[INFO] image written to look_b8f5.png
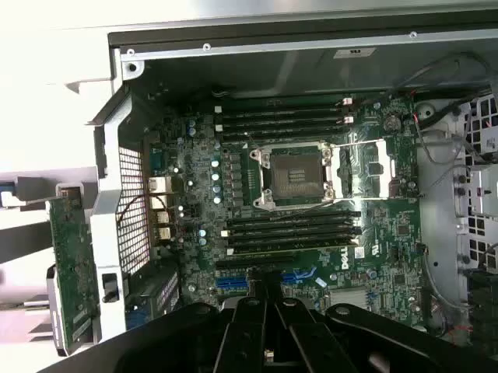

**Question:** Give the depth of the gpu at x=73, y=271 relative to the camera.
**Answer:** It's roughly 30.6 cm from the lens.

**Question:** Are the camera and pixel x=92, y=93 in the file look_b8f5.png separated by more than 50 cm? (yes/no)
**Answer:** no

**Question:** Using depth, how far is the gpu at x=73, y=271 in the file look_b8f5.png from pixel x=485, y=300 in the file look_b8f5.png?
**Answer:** Estimated: 41.0 cm.

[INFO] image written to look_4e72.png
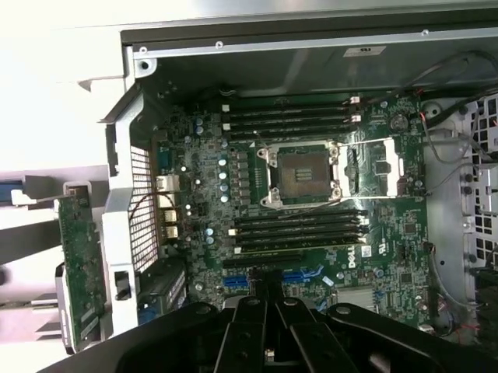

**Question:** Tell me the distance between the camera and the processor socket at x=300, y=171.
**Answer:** Depth: 34.9 cm.

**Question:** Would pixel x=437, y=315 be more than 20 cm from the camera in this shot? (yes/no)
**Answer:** yes

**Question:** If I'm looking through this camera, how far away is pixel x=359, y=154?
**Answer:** 35.0 cm.

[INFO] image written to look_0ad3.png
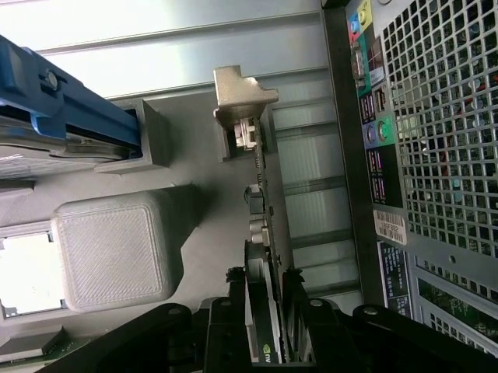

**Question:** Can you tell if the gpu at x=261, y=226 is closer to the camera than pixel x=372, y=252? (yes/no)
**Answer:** yes

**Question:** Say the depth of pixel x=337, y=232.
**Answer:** Depth: 22.3 cm.

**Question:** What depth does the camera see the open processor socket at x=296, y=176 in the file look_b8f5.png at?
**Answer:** It's roughly 34.9 cm from the lens.

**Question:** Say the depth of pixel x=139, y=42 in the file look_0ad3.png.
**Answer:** The camera is 21.3 cm from pixel x=139, y=42 in the file look_0ad3.png.

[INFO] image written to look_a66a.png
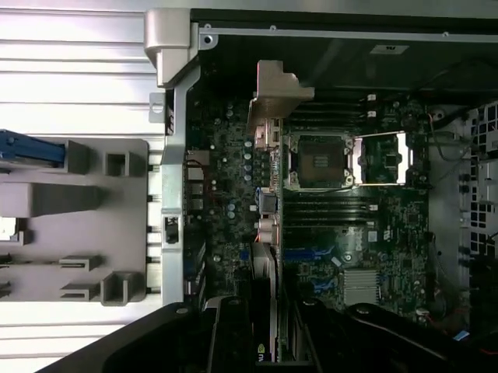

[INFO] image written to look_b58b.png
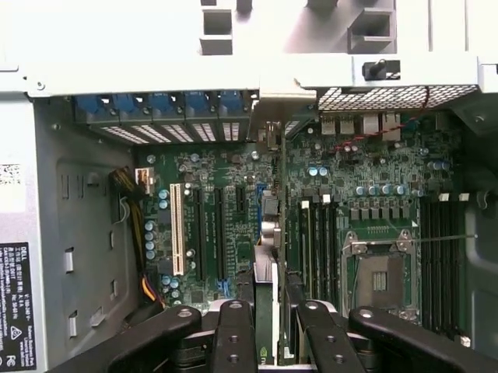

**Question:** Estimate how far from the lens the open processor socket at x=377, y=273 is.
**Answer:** Looks like 30.5 cm.

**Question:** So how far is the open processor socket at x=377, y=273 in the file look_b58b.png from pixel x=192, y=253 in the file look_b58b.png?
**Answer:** Just about 18.4 cm.

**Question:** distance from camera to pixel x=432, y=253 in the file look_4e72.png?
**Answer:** The camera is 33.8 cm from pixel x=432, y=253 in the file look_4e72.png.

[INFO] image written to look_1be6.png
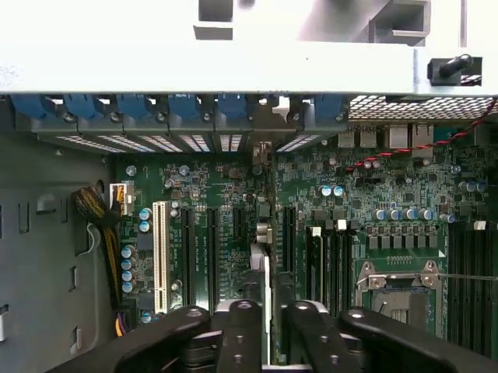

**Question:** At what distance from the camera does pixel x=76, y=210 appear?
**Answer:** The depth is 19.1 cm.

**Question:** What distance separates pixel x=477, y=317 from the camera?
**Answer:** Roughly 26.3 cm from the viewpoint.

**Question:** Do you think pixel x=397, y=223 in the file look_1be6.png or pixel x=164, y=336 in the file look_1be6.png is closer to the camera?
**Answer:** The nearer one is pixel x=164, y=336 in the file look_1be6.png.

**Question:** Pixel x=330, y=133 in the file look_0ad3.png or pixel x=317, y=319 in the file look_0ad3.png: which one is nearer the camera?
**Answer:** Should be pixel x=317, y=319 in the file look_0ad3.png.

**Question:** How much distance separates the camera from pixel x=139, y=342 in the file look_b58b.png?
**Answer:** It's roughly 8.3 cm from the lens.

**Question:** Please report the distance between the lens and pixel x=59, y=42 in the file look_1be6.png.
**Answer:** It's roughly 9.3 cm from the lens.

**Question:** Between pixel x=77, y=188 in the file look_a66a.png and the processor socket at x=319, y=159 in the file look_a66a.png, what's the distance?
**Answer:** Just about 28.6 cm.

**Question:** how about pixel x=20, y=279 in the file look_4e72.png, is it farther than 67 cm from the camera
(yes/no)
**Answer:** no

